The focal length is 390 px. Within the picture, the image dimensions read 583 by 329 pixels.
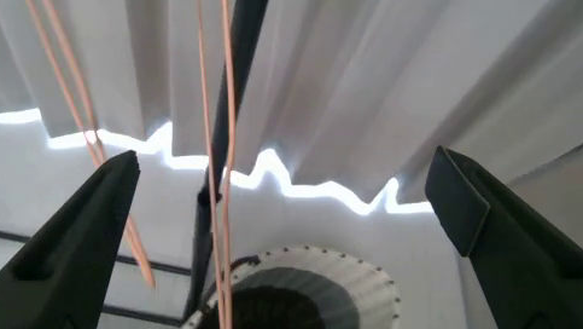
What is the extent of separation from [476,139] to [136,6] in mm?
924

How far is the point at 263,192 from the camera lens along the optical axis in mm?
1306

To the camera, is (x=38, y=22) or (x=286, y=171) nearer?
(x=38, y=22)

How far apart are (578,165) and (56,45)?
1405 millimetres

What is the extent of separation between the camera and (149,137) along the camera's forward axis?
1234mm

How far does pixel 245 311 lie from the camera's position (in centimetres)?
106.3

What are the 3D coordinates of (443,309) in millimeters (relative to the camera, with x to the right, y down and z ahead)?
(493, 473, 1315)

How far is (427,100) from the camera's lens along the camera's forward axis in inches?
38.43

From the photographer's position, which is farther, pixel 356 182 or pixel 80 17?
pixel 356 182

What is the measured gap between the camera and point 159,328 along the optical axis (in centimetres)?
103.9

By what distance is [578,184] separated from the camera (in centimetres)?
110.3

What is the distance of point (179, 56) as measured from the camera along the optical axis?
90.0cm

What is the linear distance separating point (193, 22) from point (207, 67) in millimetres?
121

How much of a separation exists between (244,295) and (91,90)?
713mm

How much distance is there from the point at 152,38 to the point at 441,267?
1.16 meters

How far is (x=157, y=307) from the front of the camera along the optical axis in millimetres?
1060

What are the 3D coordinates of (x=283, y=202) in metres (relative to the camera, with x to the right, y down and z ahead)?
(-0.034, 0.127, 1.312)

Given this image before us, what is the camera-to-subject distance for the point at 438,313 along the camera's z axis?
1304 mm

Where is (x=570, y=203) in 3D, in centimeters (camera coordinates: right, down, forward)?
(74.6, 10.6, 111.3)

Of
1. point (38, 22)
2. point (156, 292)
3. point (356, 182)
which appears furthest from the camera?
point (356, 182)

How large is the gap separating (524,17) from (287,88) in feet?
1.62

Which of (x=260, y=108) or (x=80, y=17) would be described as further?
(x=260, y=108)

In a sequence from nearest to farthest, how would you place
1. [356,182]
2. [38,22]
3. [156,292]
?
[38,22] < [156,292] < [356,182]
